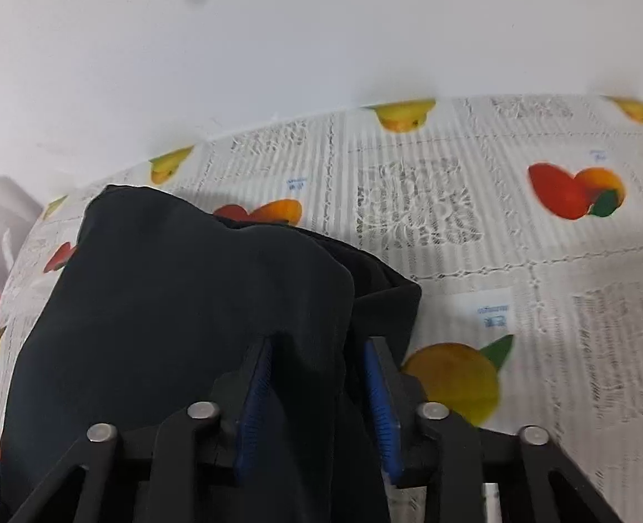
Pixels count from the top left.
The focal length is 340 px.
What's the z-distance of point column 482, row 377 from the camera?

0.154m

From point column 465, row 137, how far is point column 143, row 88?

0.312m

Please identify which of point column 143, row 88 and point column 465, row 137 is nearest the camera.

point column 465, row 137

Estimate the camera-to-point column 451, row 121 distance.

0.262m

